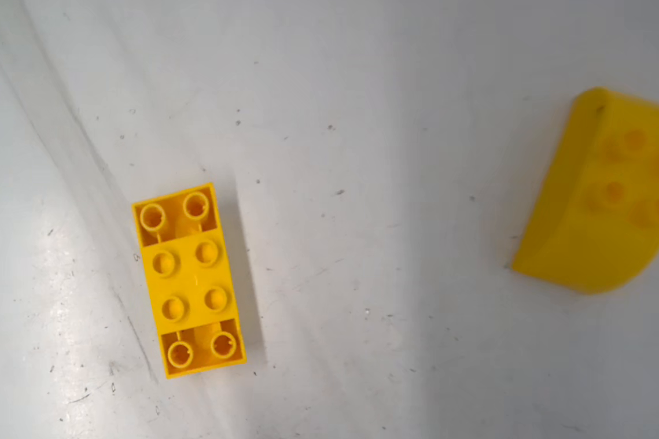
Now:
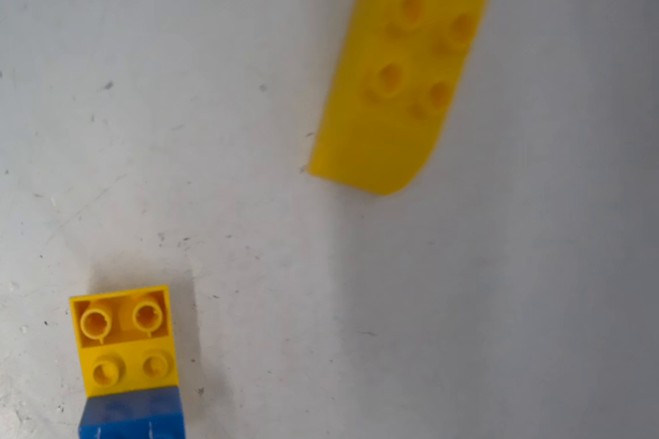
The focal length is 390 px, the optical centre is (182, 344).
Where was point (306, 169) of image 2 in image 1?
[509, 266]
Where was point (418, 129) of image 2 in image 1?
[642, 235]
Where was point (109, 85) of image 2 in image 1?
[340, 191]
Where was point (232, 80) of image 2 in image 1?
[445, 191]
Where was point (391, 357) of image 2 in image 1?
out of view
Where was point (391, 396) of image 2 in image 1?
out of view
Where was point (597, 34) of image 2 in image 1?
out of view
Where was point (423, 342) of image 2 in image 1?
out of view
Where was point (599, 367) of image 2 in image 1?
out of view
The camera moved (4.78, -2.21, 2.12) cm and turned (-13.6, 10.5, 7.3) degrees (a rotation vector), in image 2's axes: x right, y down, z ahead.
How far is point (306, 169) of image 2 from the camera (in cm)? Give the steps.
Same point in image 1: (509, 266)
Lens distortion: small, but non-square pixels can throw off triangulation
Depth: about 13.6 cm
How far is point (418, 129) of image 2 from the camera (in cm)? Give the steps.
Same point in image 1: (642, 235)
Lens distortion: small, but non-square pixels can throw off triangulation
Depth: about 11.8 cm
